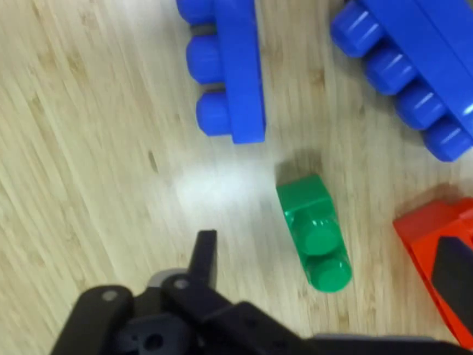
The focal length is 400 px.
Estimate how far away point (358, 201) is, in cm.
28.9
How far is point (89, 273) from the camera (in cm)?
30.3
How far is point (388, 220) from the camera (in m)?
0.298
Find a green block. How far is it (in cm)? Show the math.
Pixel: (303, 195)
Edges: (299, 180), (335, 291)
Apparent size = sqrt((335 - 299)**2 + (291 - 180)**2) = 117 px
Real size ~ 7.6 cm
Distance = focal length * real size / apparent size = 400 * 7.6 / 117 = 26.0 cm
